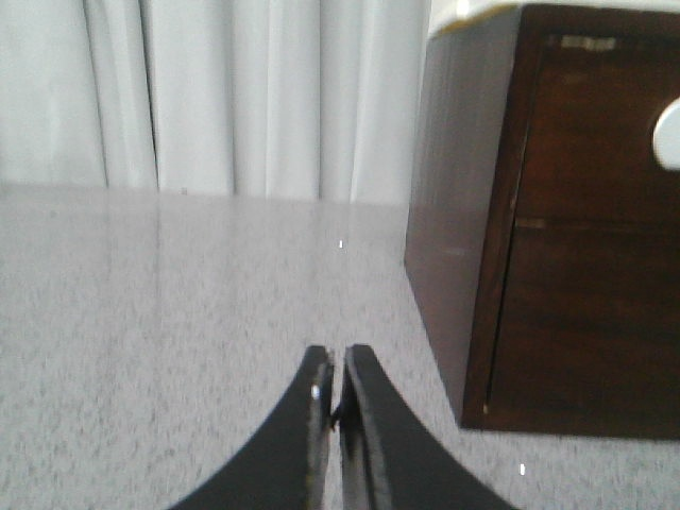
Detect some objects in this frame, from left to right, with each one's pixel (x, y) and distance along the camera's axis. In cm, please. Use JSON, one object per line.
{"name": "white curtain", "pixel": [295, 99], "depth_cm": 70.3}
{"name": "dark brown wooden cabinet", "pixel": [542, 256], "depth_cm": 25.4}

